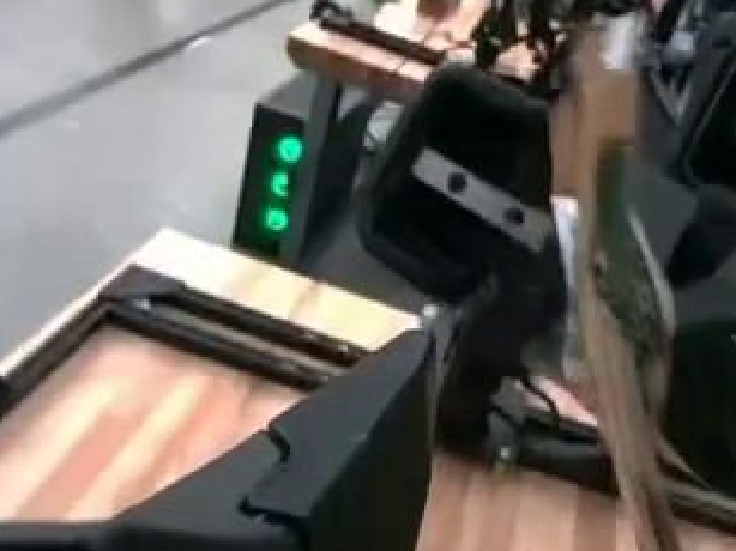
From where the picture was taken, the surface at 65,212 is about 247.0 cm away.
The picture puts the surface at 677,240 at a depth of 17.8 cm.
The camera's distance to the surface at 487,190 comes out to 22.2 cm.
